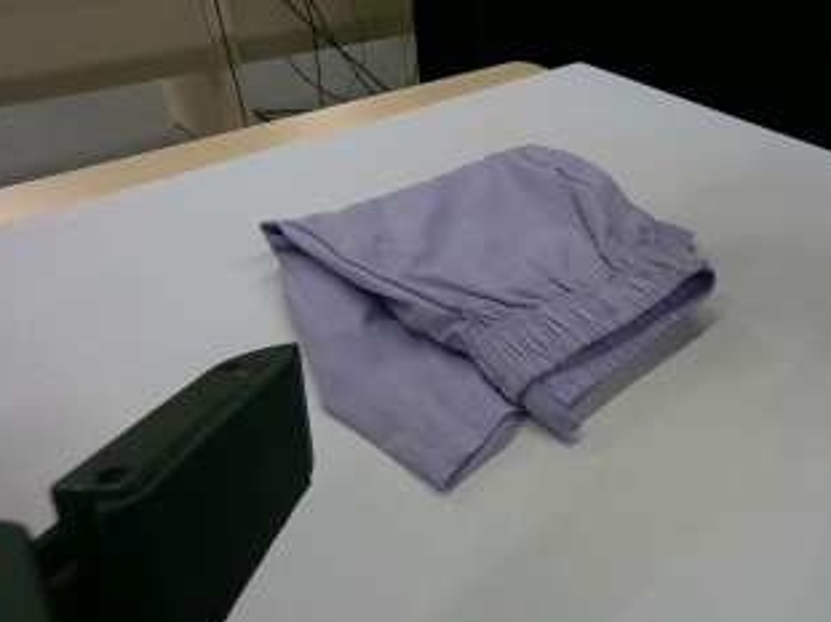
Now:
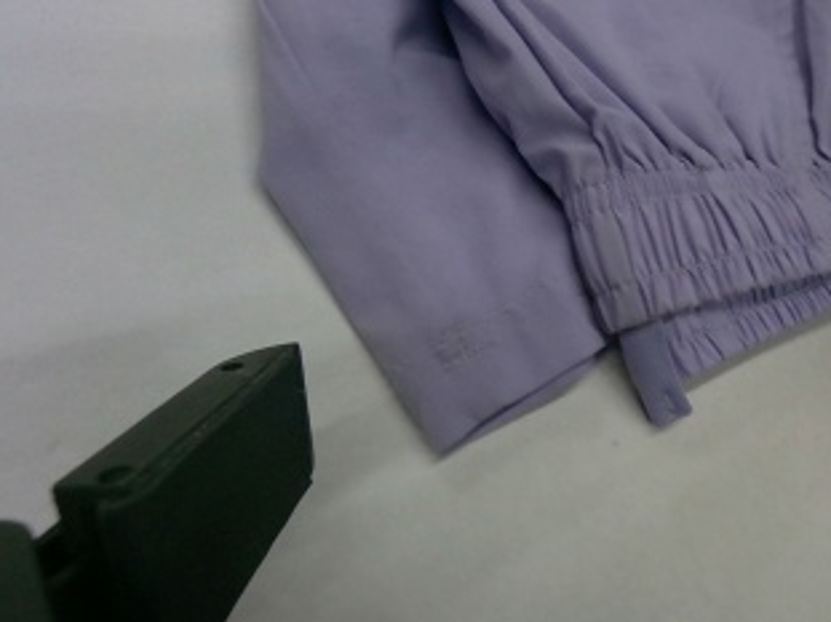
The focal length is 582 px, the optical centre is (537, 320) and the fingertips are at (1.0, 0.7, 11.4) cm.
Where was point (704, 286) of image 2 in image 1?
[552, 357]
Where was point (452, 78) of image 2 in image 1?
[398, 327]
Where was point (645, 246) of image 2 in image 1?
[511, 353]
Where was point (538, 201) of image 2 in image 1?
[458, 360]
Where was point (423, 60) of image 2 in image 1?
[381, 325]
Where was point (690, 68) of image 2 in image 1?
[523, 265]
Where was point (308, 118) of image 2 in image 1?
[336, 370]
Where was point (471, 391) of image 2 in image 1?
[448, 453]
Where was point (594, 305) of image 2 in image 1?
[501, 392]
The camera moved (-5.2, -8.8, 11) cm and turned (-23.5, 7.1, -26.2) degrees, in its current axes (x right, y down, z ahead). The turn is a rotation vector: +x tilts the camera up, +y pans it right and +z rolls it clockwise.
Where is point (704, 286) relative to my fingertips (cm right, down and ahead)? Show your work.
In image 1: (552, 357)
Lens distortion: small
With the camera's turn undone = (552, 357) rotated by (23.5, -7.1, 26.2) degrees = (518, 104)
Parallax in x = 518 − 704 = -186 px
Pixels from centre = 518 − 537 = -19 px
Depth = (focal length × move right − pixels from centre × move ahead) / parallax = (582 × (-5.2) − (-19) × 11) / (-186) = (-3026.4 − (-209)) / (-186) = -2817.4 / (-186) = 15.1 cm
Right of the camera = (x − centre x) × depth / focal length = (704 − 537) × 15.1 / 582 = 4.3 cm
Down from the camera = (y − centre y) × depth / focal length = (286 − 320) × 15.1 / 582 = -0.9 cm
From the fingertips = (right, down, depth) − fingertips = (4.3, -0.9, 15.1) − (1.0, 0.7, 11.4) = (3.3, -1.6, 3.7) cm
Would the fingertips close on that exact spot? no
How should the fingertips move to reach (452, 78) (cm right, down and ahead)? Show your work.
In image 1: (398, 327)
Lens distortion: small
With the camera's turn undone = (398, 327) rotated by (23.5, -7.1, 26.2) degrees = (373, -14)
Parallax in y = -14 − 78 = -92 px
Pixels from centre = -14 − 320 = -334 px
Depth = (focal length × move down − pixels from centre × move ahead) / parallax = (582 × (-8.8) − (-334) × 11) / (-92) = (-5121.6 − (-3674)) / (-92) = -1447.6 / (-92) = 15.7 cm
Right of the camera = (x − centre x) × depth / focal length = (452 − 537) × 15.7 / 582 = -2.3 cm
Down from the camera = (y − centre y) × depth / focal length = (78 − 320) × 15.7 / 582 = -6.5 cm
From the fingertips = (right, down, depth) − fingertips = (-2.3, -6.5, 15.7) − (1.0, 0.7, 11.4) = (-3.3, -7.2, 4.3) cm
Would the fingertips close on that exact spot? no
